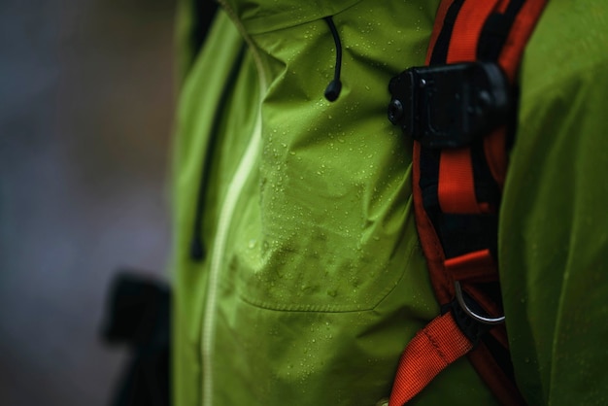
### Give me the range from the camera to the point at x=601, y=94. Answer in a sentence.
The depth of the point at x=601, y=94 is 41.8 centimeters.

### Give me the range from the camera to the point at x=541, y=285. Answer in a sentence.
The depth of the point at x=541, y=285 is 44.5 centimeters.

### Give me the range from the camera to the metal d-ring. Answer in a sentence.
The depth of the metal d-ring is 46.8 centimeters.

